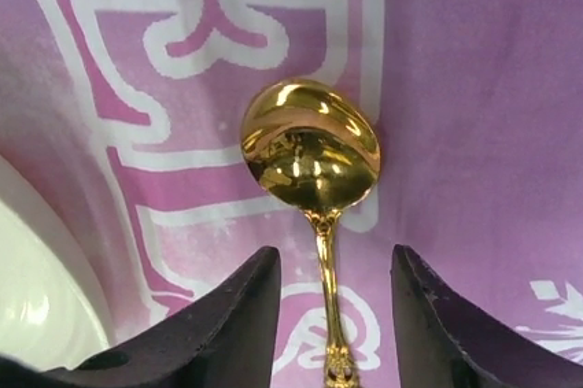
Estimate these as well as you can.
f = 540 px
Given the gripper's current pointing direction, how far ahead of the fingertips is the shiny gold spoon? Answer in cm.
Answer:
0.9 cm.
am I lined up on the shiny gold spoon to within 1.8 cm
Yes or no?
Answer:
No.
